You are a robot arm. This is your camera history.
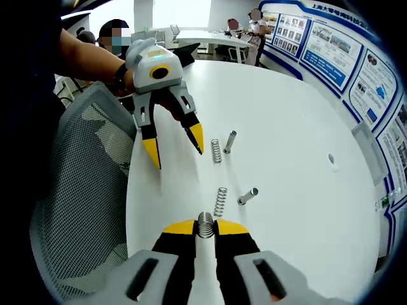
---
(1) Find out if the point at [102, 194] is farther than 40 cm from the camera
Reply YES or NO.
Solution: NO
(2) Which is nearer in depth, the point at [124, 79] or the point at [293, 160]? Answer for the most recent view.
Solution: point at [124, 79]
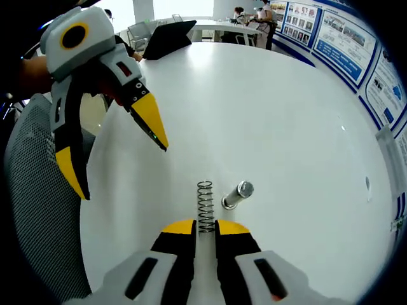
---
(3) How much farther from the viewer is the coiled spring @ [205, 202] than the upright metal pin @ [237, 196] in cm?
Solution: 4.6
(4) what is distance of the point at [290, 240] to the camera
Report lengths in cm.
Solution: 10.8
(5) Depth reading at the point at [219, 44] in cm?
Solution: 41.4
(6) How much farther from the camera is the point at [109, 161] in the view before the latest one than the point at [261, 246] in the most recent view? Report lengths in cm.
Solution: 11.4
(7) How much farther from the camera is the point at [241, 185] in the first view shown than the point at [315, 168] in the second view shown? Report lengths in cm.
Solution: 9.2
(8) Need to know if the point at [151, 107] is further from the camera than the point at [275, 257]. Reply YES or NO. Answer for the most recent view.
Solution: YES
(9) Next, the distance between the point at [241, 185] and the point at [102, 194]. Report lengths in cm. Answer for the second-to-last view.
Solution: 26.5
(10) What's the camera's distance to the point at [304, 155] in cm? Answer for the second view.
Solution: 16.2
